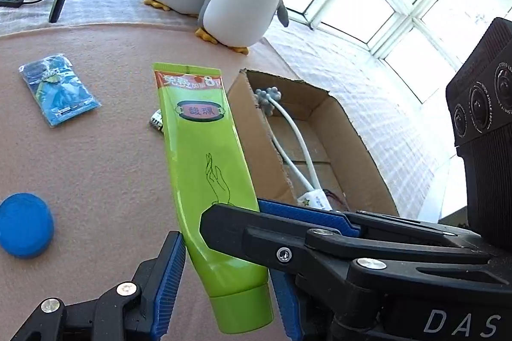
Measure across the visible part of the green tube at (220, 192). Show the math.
Actual size ≈ 4.0 cm
Opposite edges: (175, 203), (252, 186)
Size in pixels = sqrt((252 - 175)^2 + (203 - 186)^2) = 79 px
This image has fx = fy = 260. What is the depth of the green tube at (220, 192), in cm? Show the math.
Distance from the camera = focal length * actual size / size in pixels = 260 * 4.0 / 79 = 13.2 cm
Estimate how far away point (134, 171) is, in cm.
22.8
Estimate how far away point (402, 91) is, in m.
1.137
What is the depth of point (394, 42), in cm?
117.2
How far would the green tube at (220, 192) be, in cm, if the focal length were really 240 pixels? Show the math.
Distance from the camera = focal length * actual size / size in pixels = 240 * 4.0 / 79 = 12.2 cm
